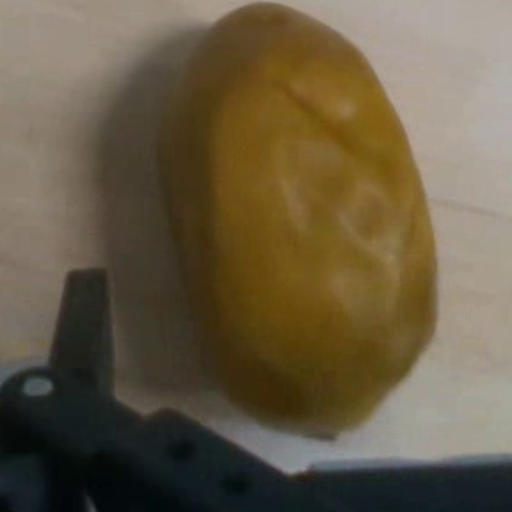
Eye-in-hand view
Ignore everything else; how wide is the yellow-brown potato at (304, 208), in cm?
4.9 centimetres
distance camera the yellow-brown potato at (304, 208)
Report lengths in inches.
7.6 inches
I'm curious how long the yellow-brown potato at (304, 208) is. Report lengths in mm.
85 millimetres
